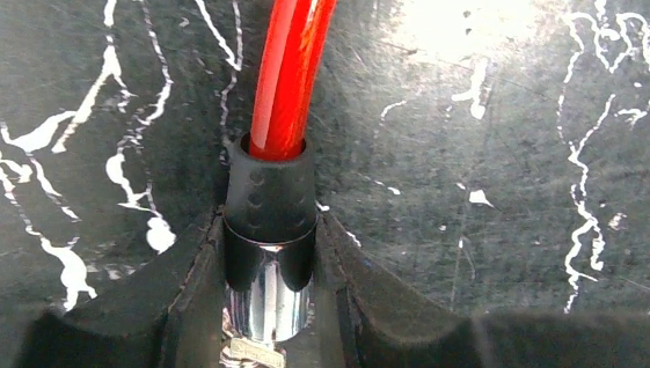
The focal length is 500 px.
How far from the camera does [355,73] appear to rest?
0.13 meters

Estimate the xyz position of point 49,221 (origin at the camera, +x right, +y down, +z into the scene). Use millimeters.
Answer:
(-85, 12, 147)

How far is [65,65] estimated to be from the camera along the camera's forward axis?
0.400ft

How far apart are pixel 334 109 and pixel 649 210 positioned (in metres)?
0.10

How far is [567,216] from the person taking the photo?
161 millimetres

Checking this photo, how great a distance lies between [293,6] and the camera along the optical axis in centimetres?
10.3

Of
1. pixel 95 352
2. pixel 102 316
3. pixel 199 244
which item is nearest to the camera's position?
pixel 95 352

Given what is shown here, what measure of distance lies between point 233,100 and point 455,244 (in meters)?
0.08

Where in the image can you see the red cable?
(305, 7)

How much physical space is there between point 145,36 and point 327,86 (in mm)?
48

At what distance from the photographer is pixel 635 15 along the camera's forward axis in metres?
0.13

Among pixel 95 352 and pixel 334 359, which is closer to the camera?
pixel 95 352

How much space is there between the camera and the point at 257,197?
12.2cm

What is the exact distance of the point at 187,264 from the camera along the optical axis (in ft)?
0.32

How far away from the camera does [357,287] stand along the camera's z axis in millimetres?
89

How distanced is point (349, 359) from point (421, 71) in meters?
0.09

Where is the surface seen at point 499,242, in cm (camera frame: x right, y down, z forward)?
(5.5, 1.8, 16.4)

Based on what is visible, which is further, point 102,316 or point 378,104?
point 378,104
